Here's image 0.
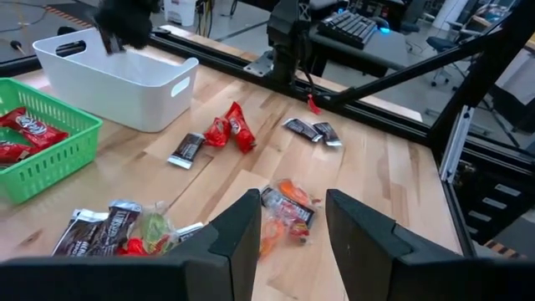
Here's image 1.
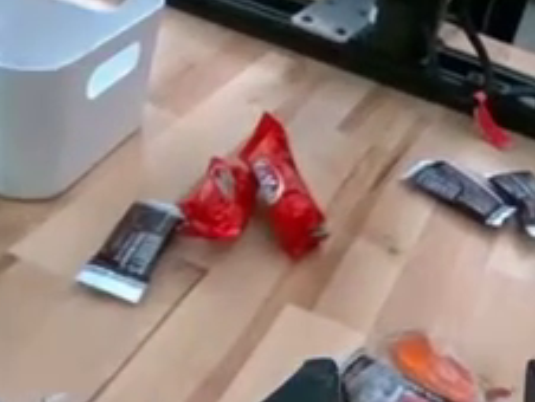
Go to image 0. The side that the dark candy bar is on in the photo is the left.
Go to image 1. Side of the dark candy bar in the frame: left.
